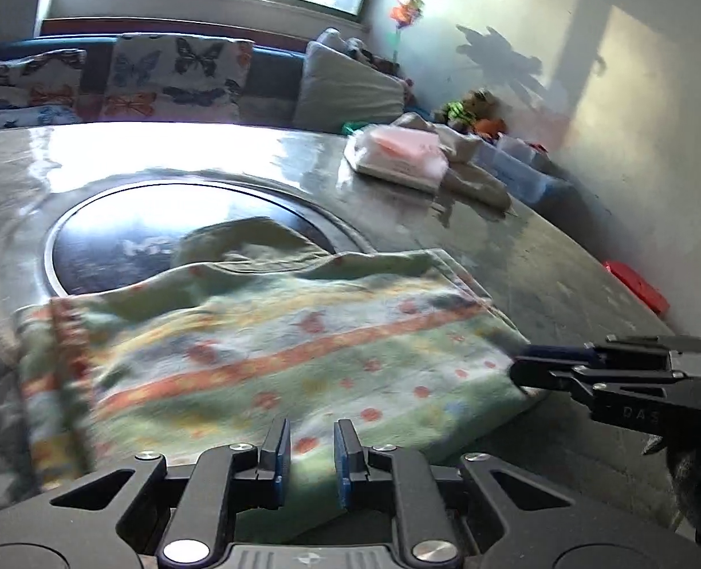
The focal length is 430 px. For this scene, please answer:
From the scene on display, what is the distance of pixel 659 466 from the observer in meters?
0.253

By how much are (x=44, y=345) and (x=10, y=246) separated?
13.3 cm

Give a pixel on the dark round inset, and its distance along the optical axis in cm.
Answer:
(120, 233), 29.3 cm

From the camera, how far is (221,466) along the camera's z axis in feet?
0.278

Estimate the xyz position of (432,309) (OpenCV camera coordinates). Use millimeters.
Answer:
(56, 17, 290)

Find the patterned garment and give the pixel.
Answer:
(263, 359)

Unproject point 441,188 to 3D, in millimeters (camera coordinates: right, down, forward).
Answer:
(137, -144, 621)

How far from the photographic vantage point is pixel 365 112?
2021 millimetres

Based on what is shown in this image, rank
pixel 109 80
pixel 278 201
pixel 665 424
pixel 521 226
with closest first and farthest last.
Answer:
pixel 665 424, pixel 278 201, pixel 521 226, pixel 109 80

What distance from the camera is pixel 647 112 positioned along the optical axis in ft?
4.413

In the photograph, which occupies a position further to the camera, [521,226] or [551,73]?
[551,73]

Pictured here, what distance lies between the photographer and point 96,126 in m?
0.481

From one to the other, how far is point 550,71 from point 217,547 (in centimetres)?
219.1

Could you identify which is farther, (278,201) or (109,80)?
(109,80)

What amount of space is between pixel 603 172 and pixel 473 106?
76.5 centimetres

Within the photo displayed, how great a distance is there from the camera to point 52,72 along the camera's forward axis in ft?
4.034

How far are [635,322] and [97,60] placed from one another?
194.0cm

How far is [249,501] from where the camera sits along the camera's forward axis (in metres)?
0.088

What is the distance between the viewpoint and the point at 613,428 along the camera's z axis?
0.275 metres
